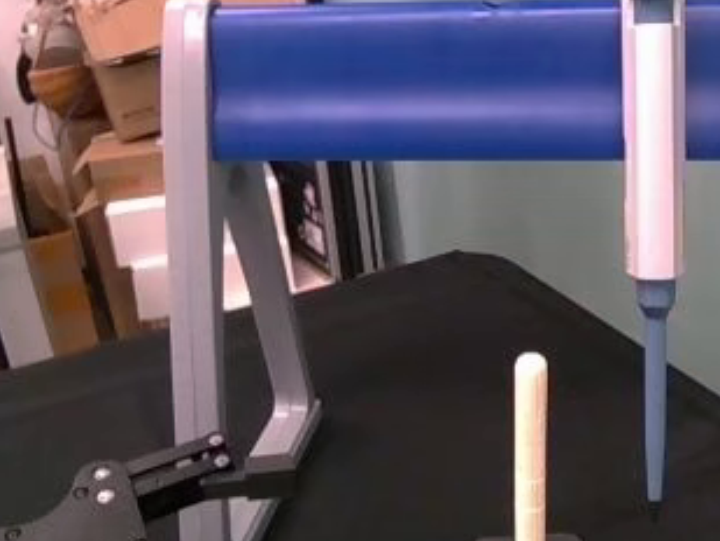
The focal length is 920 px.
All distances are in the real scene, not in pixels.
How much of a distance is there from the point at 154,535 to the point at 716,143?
358mm

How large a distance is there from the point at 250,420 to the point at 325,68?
27.8 cm

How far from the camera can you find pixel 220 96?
42.0 cm

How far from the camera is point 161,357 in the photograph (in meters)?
0.692

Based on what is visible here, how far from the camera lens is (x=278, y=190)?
1.744 m

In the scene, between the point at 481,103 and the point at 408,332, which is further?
the point at 408,332

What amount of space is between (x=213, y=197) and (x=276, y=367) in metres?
0.167

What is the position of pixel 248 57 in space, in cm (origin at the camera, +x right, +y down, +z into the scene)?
(-4.9, -9.5, 41.4)

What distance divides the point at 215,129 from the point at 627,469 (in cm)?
29.7

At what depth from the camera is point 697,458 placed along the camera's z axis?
51.7 cm

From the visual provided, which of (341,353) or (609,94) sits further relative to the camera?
(341,353)

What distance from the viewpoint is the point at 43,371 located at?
2.266 ft

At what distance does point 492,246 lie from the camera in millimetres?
1426

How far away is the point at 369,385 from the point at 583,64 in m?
0.315

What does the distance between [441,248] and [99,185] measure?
0.623m

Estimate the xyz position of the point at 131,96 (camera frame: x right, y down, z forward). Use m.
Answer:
(-0.414, -0.320, 1.730)

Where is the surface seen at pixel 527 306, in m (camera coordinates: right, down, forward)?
(0.131, 0.028, 0.709)

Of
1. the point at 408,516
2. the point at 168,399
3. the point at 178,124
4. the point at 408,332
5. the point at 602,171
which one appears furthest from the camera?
the point at 602,171

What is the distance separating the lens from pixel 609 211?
1.099 meters

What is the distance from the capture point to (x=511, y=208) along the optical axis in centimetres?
133.8

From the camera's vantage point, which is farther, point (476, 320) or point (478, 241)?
point (478, 241)

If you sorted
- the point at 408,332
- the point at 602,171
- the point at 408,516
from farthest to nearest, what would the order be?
the point at 602,171
the point at 408,332
the point at 408,516

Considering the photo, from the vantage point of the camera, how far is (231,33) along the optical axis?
414 mm
